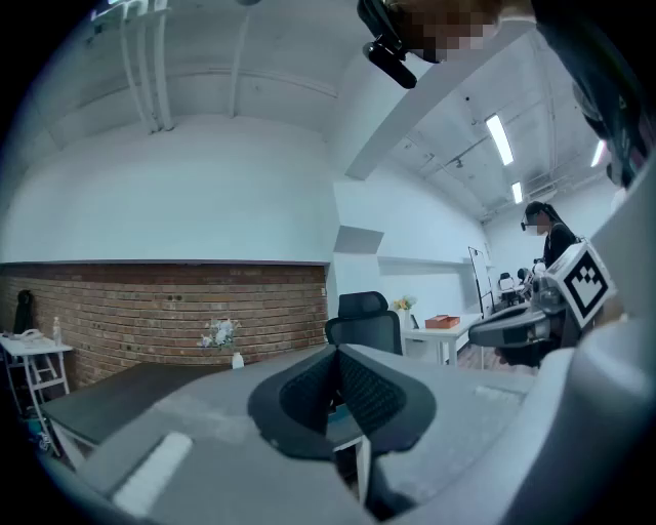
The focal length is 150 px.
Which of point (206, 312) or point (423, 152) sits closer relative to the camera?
point (206, 312)

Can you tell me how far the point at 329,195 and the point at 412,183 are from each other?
1.685m

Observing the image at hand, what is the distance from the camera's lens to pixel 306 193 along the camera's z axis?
1192 millimetres

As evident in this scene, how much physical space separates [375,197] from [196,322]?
1851mm

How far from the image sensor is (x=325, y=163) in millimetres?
1386

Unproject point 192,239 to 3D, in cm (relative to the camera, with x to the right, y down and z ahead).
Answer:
(-85.4, -15.3, 76.0)

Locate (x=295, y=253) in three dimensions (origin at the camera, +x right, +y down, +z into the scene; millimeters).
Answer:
(-234, -70, 1019)

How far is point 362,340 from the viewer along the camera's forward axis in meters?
0.863

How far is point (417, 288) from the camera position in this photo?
1.584 meters

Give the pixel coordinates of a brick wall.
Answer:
[155, 319]

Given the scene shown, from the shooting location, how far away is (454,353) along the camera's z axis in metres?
0.835

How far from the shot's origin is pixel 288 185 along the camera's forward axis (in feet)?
3.756

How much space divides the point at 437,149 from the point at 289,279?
2.670 meters

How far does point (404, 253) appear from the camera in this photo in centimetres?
143.2

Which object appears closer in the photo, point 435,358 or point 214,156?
point 214,156

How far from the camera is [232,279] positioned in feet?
3.031

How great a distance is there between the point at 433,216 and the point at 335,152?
5.354 ft

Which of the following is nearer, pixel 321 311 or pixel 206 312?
pixel 206 312
